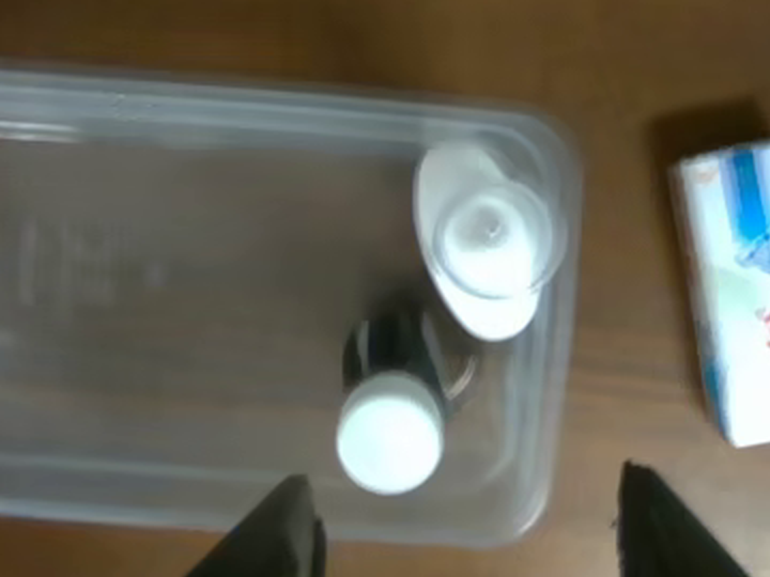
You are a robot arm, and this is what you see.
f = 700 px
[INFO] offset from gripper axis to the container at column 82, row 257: Left by 6 inches, then down by 2 inches
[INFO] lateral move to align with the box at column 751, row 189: Right by 5 inches
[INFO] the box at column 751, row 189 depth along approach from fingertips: 8 inches
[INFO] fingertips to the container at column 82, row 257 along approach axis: 8 inches
